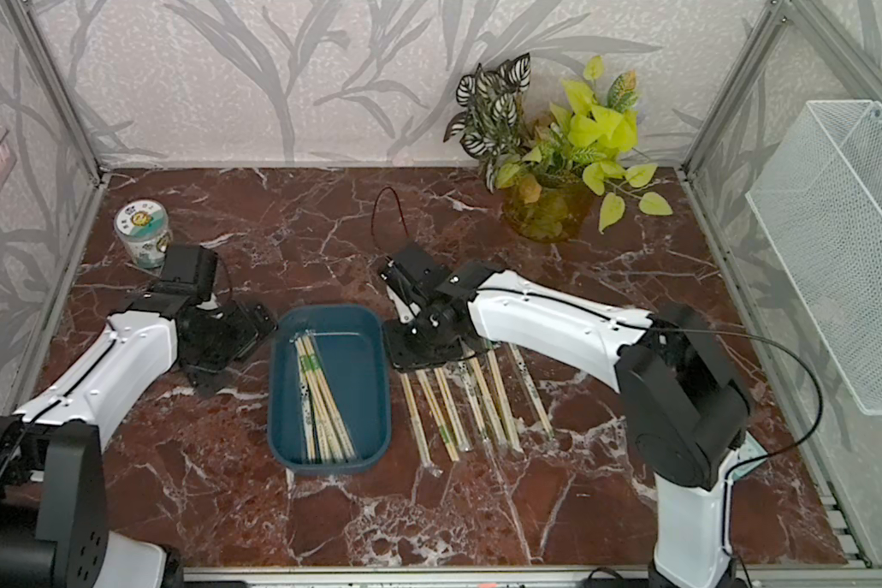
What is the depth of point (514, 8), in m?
1.022
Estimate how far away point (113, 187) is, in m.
1.208
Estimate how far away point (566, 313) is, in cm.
58.4
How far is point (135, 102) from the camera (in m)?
1.154
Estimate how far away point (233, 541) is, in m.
0.805
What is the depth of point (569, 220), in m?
1.131
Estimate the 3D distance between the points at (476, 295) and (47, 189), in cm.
83.6
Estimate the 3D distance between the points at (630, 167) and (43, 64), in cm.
94.8
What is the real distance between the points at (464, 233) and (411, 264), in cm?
40.3
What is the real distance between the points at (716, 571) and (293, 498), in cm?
49.3
